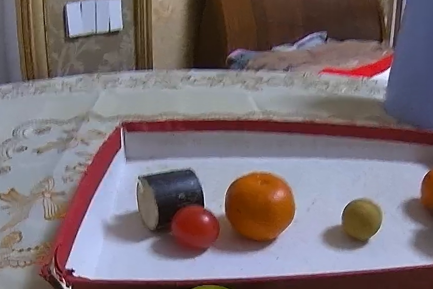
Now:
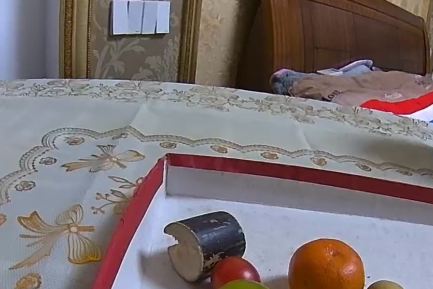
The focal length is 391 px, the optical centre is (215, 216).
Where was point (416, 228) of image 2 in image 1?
[359, 163]
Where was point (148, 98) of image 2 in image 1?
[106, 87]
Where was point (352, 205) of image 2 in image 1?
[295, 148]
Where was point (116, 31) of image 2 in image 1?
[72, 32]
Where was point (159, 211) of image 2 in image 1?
[121, 173]
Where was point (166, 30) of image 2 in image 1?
[120, 26]
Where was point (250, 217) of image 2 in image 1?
[202, 168]
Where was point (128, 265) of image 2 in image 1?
[95, 211]
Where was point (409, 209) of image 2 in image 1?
[350, 147]
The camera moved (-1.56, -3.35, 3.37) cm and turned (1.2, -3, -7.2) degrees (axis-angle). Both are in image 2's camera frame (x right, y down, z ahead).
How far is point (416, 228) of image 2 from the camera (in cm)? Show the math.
Same point in image 1: (359, 163)
Lens distortion: too large to triangulate
Depth by eye: about 29.8 cm
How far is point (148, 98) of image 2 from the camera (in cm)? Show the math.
Same point in image 1: (106, 87)
Lens distortion: too large to triangulate
Depth by eye: about 53.3 cm
